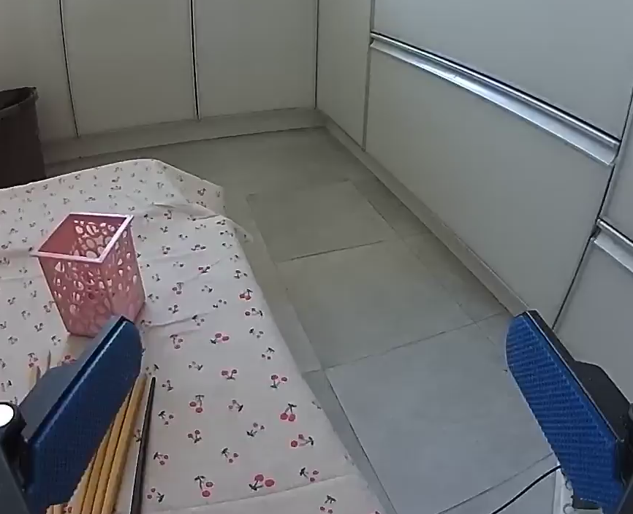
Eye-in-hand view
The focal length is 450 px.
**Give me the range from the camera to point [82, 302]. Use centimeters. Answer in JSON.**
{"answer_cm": 37.1}

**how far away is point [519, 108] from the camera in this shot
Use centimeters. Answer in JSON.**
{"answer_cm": 60.8}

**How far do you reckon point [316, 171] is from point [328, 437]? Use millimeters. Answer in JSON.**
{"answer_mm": 1013}

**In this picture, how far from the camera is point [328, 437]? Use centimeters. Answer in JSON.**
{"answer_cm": 33.2}

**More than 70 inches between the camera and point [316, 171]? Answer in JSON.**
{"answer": false}

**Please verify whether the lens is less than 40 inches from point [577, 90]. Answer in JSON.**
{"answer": true}

